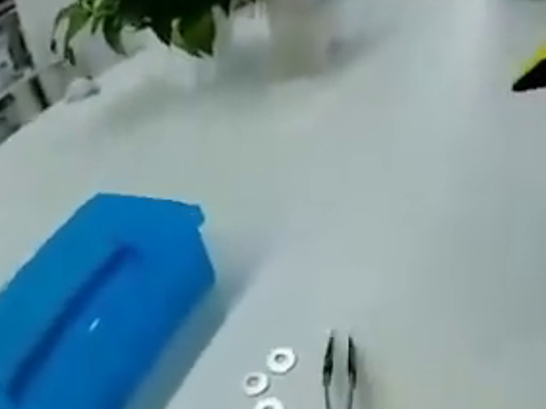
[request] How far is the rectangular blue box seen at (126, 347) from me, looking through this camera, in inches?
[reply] 8.3 inches
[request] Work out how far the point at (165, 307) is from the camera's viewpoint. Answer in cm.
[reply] 23.7 centimetres
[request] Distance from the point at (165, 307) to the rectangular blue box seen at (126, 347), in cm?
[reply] 3.6 centimetres
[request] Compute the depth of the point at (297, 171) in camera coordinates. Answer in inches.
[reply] 14.5 inches
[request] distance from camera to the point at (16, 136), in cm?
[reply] 83.9 centimetres
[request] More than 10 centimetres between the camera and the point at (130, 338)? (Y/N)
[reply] Y
